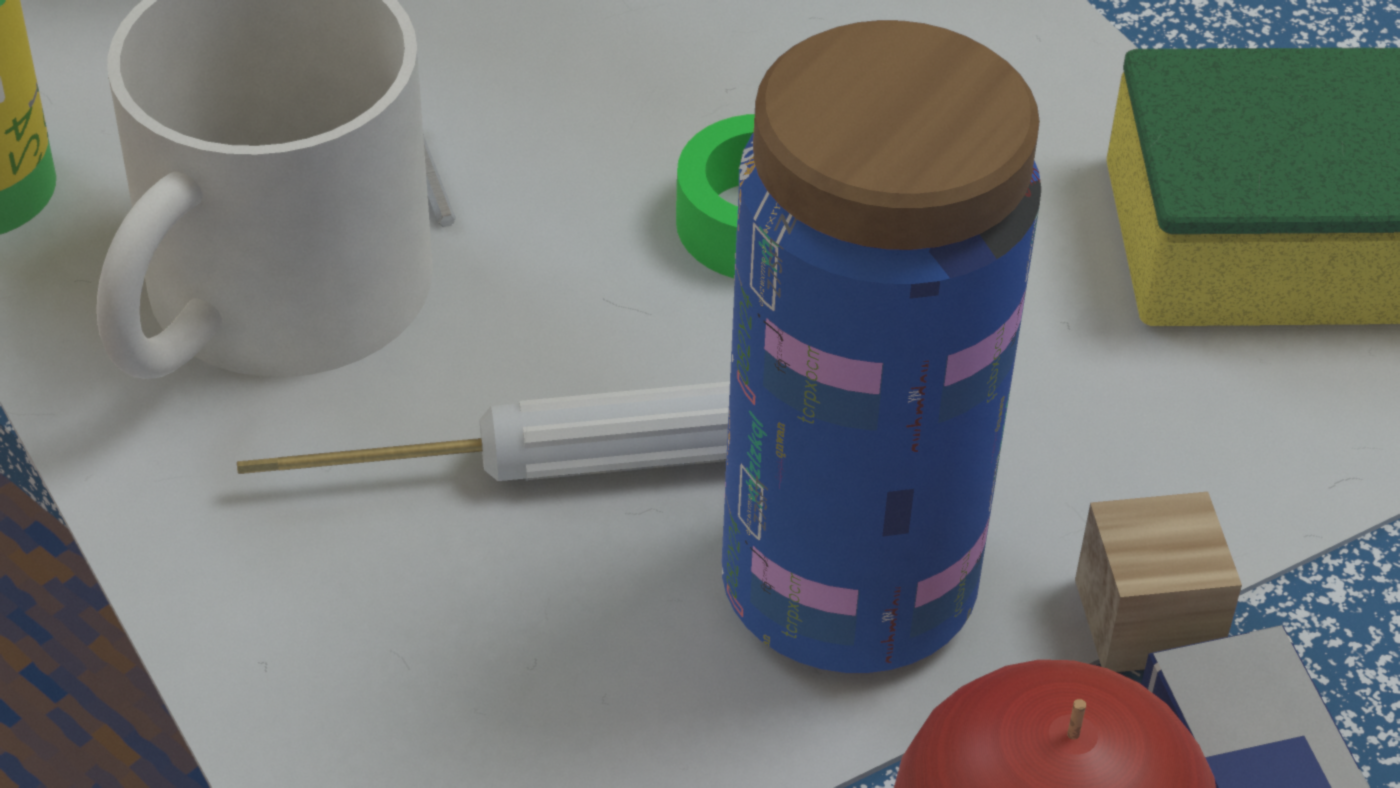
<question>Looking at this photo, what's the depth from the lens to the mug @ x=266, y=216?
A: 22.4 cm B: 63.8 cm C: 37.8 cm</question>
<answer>B</answer>
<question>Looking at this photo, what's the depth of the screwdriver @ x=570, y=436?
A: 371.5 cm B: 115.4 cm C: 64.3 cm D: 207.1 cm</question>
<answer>C</answer>
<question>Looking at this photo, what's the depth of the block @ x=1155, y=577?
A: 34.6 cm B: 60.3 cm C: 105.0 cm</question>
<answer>B</answer>
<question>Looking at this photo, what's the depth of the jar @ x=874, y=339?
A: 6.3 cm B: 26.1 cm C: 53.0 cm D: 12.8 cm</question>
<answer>C</answer>
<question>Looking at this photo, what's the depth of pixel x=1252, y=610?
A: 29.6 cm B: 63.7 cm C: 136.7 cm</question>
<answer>B</answer>
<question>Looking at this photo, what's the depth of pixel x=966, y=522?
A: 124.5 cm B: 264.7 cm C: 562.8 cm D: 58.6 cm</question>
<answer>D</answer>
